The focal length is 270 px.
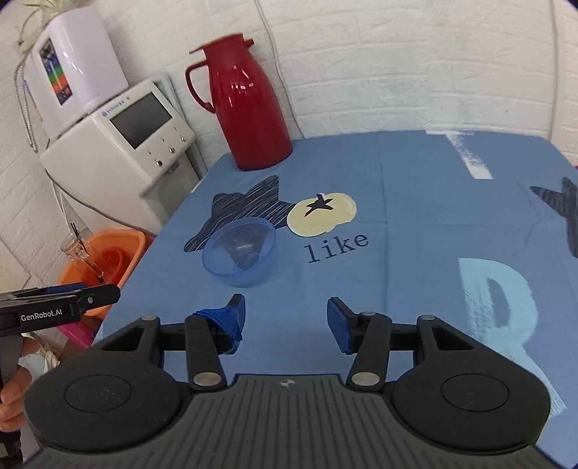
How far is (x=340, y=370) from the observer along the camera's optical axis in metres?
0.233

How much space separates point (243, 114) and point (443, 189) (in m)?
0.400

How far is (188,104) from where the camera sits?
619 millimetres

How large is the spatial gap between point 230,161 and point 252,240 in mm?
340

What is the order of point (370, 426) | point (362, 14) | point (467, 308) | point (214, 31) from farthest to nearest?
1. point (214, 31)
2. point (362, 14)
3. point (467, 308)
4. point (370, 426)

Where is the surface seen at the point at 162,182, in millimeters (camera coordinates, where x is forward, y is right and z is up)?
(637, -328, 136)

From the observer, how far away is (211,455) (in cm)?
3.3

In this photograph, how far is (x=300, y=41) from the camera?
462mm

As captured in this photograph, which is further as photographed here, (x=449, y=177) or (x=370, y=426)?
(x=449, y=177)

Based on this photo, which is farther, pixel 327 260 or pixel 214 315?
pixel 327 260

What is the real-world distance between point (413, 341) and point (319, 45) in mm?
575

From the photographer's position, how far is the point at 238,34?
41.3 cm

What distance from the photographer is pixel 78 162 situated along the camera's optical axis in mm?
517

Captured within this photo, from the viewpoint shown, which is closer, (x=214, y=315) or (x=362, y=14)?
(x=214, y=315)

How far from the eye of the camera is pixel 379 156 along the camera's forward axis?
1.587 feet

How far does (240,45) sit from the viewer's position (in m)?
0.428

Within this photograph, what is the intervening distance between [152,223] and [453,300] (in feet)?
2.177

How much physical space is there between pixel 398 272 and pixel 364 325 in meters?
0.221

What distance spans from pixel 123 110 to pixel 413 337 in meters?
0.662

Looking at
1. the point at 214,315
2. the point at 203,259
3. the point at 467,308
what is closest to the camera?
the point at 214,315

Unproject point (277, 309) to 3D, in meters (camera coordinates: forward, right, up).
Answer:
(0.304, -0.014, -0.086)

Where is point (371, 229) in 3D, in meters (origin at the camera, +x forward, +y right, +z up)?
(0.355, 0.111, 0.008)

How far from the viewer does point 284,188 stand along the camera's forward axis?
486mm
